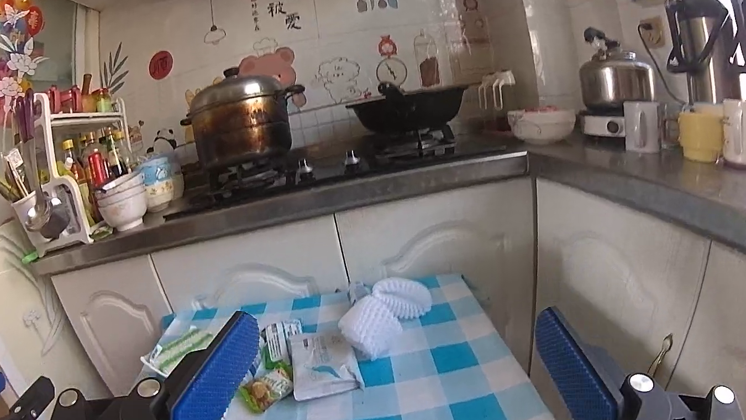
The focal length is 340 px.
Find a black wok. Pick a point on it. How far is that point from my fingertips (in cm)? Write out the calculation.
Where the fingertips would meet: pixel (404, 311), depth ≈ 12.9 cm
Black wok: pixel (393, 114), depth ≈ 75.3 cm
Ahead = object depth − fingertip depth = 75.3 − 12.9 = 62.4 cm
Right of the fingertips ≈ -1.8 cm
Down from the fingertips ≈ -27.0 cm
Total distance = √(ahead² + right² + down²) = √(62.4² + (-1.8)² + (-27.0)²) = 68.0 cm
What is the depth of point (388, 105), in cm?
73.2
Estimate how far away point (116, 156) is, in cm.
70.8
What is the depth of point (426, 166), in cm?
60.9
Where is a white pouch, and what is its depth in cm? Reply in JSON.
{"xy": [326, 367], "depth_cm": 40.7}
